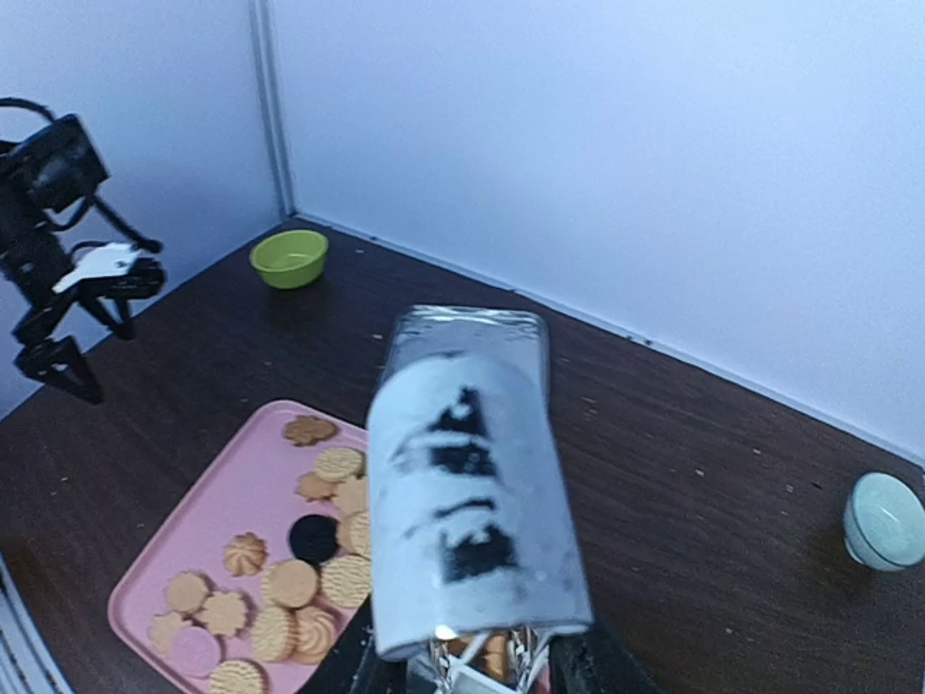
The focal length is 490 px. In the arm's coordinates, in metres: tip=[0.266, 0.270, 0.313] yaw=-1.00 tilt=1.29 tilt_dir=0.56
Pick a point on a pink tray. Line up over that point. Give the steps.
Pink tray: pixel (246, 492)
Where the gripper would land: (477, 606)
Error right in the image ~ -0.216 m
Error up in the image ~ 0.203 m
Image right, in the arm's axes = (cos(yaw), sin(yaw)) = (cos(-1.00), sin(-1.00)) = (0.540, -0.841)
Image up, in the arm's axes = (-sin(yaw), cos(yaw)) = (0.841, 0.540)
Move = error right * image right + error up * image up = -0.216 * (0.540, -0.841) + 0.203 * (0.841, 0.540) = (0.054, 0.291) m
New position = tip + move = (0.266, 0.270) + (0.054, 0.291) = (0.320, 0.561) m
Length of the move = sqrt(0.054**2 + 0.291**2) = 0.296 m
Lined up before the move (within 0.02 m)? 0.296 >= 0.02, so no
